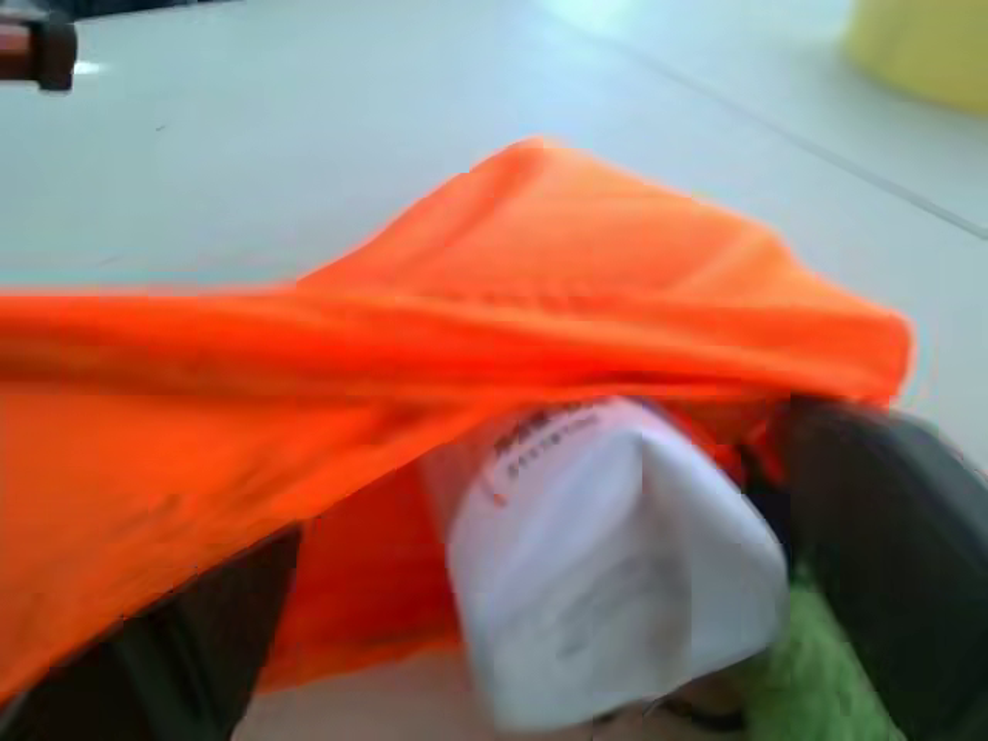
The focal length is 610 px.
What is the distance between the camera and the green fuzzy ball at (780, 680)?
About 8.4 centimeters.
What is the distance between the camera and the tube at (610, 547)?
About 7.3 centimeters.
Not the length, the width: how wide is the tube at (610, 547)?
About 3.8 centimeters.
